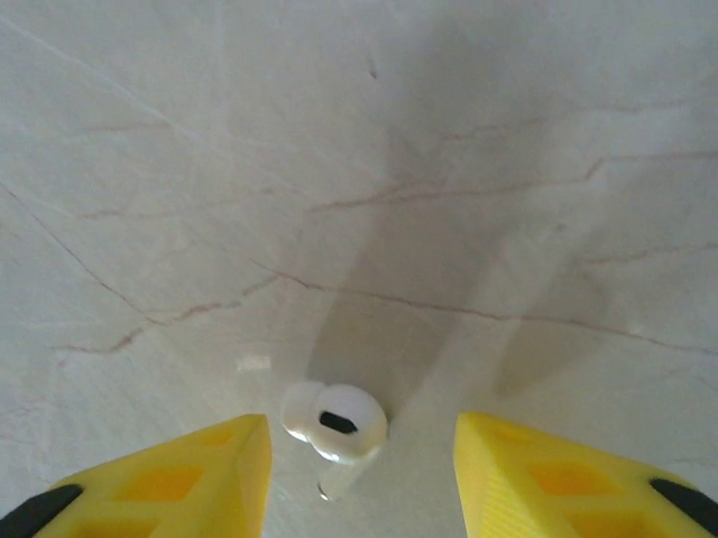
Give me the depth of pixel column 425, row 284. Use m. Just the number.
0.086
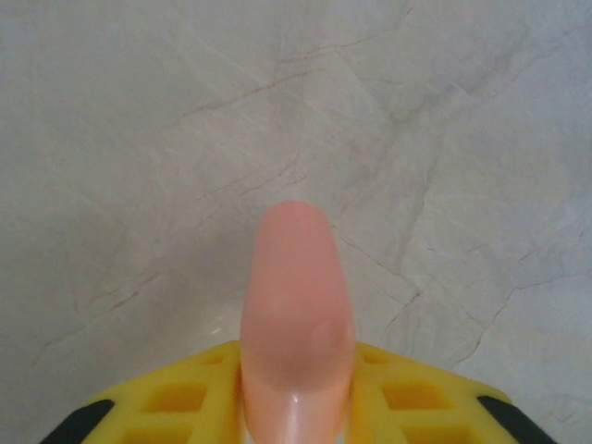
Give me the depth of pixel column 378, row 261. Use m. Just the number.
0.160
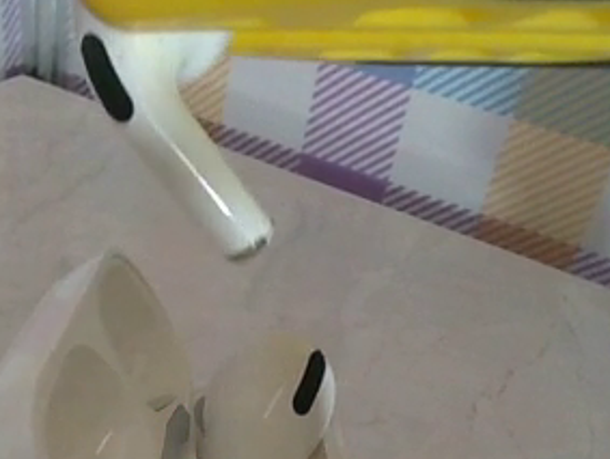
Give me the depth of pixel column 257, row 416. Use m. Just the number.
0.091
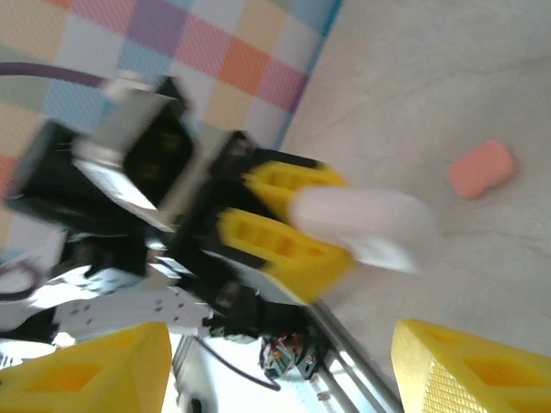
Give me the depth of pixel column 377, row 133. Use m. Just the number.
0.517
